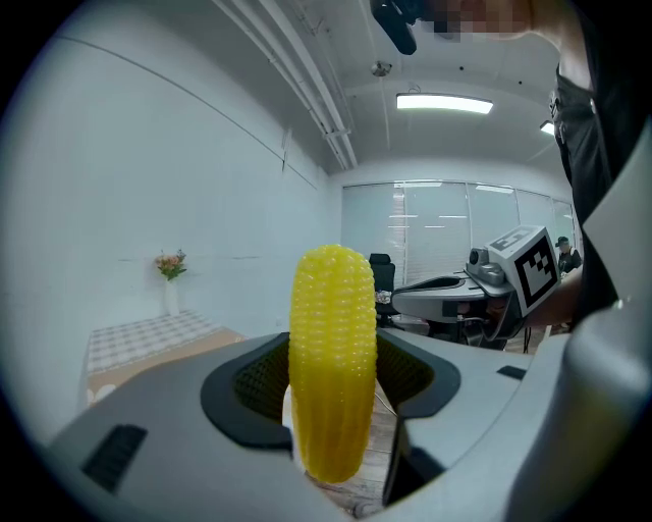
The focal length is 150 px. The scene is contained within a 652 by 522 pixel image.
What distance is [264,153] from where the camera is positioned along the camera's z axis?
123.1 cm

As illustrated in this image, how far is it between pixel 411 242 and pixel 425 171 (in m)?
1.270

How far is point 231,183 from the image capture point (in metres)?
0.972

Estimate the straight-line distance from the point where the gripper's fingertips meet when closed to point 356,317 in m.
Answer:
0.045

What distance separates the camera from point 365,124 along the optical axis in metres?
2.381

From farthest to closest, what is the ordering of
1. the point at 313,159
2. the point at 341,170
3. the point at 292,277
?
the point at 341,170 → the point at 313,159 → the point at 292,277

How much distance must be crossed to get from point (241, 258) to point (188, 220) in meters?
0.489

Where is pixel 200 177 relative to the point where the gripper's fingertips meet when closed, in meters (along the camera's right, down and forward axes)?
(-0.809, -0.556, 0.627)

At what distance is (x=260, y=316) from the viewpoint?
51.49 inches

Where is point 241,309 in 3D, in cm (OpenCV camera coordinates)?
(-69.5, 41.8, 111.7)

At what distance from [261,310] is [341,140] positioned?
248.0cm

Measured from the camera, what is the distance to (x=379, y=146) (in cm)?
241.1

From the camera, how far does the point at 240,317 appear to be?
1105 mm

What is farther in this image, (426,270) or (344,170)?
(344,170)

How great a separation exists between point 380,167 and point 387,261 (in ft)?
5.450

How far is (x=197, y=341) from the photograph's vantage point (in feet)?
1.502

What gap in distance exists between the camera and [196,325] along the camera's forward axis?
22.54 inches

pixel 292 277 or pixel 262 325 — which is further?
pixel 292 277

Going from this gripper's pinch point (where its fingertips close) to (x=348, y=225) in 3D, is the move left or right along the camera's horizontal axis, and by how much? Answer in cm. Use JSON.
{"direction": "right", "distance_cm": 36.0}

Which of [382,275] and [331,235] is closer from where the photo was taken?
[382,275]

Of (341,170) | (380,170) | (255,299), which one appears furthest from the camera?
(341,170)

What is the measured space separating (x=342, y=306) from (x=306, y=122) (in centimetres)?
275.0

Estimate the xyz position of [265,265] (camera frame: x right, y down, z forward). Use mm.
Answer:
(-584, 73, 1377)

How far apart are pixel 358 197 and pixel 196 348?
2.784m

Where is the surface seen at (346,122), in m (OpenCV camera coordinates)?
(0.296, -2.113, 1.943)

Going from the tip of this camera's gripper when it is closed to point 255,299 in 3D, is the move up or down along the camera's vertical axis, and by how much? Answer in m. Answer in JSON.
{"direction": "down", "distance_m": 0.312}

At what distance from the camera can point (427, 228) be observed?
2.206m
